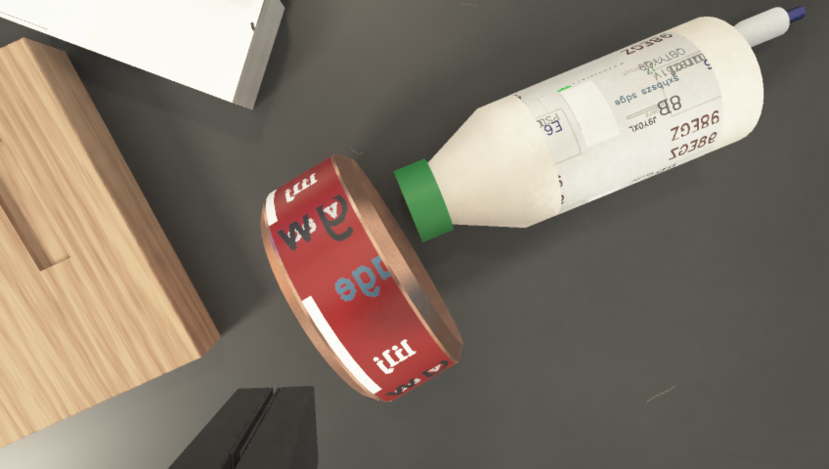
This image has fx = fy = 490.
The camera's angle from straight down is 9°.
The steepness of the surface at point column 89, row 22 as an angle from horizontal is 0°.
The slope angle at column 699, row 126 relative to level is 24°.
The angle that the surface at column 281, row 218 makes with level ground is 50°.
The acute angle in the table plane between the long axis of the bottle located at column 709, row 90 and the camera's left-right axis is 22°.
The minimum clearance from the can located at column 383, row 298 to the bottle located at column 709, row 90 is 6 mm.
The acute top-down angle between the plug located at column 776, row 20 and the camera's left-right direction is 22°.
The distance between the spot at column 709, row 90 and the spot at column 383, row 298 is 131 mm.
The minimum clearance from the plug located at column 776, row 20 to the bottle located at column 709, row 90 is 25 mm.
